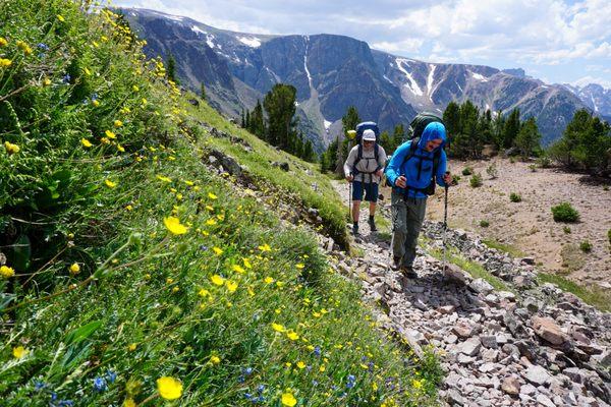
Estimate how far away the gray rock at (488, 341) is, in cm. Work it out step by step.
Endpoints: (480, 341), (497, 341)
Actual size ≈ 28.8 cm
Size in the image = 497 − 480 = 17 px
Focal length ≈ 370 px
Depth = focal length × actual size / size in the image = 370 × 28.8 / 17 = 626.8 cm
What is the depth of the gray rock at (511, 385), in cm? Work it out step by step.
Endpoints: (511, 375), (511, 395)
Actual size ≈ 29.1 cm
Size in the image = 395 − 375 = 20 px
Depth = focal length × actual size / size in the image = 370 × 29.1 / 20 = 538.4 cm
